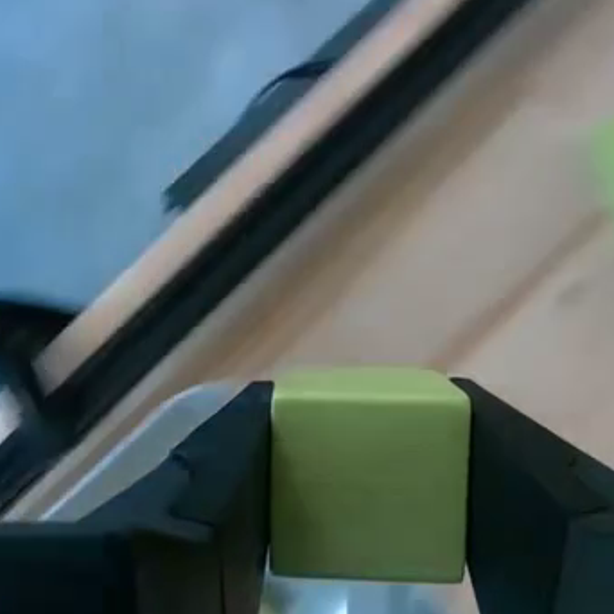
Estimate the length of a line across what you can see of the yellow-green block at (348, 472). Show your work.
Real size ≈ 2.9 cm
Opposite edges: (272, 469), (466, 477)
Size in the image = √((466 - 272)² + (477 - 469)²) = 194 px
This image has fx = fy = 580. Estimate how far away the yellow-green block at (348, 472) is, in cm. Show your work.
Distance = focal length × real size / size in the image = 580 × 2.9 / 194 = 8.7 cm
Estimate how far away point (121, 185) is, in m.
1.230
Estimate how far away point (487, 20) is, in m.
0.267
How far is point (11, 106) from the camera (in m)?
1.295
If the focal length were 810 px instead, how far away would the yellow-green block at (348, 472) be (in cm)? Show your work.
Distance = focal length × real size / size in the image = 810 × 2.9 / 194 = 12.1 cm
